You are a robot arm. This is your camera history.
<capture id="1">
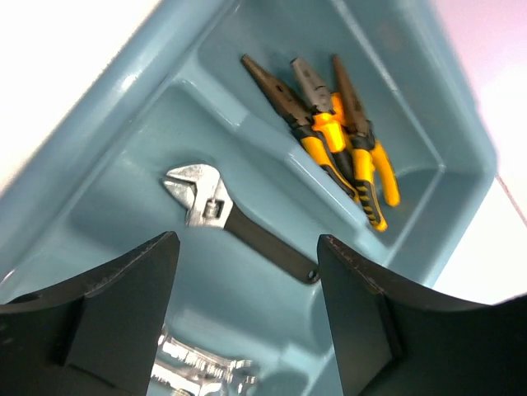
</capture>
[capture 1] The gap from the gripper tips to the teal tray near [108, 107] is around 83 mm.
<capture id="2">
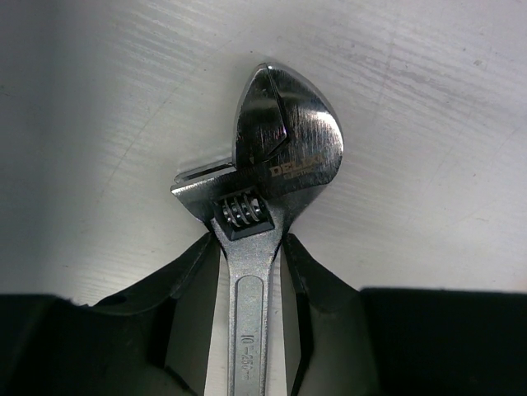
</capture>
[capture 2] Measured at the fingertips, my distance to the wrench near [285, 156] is 51 mm.
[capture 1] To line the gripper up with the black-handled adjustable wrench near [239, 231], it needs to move 12 mm to the left.
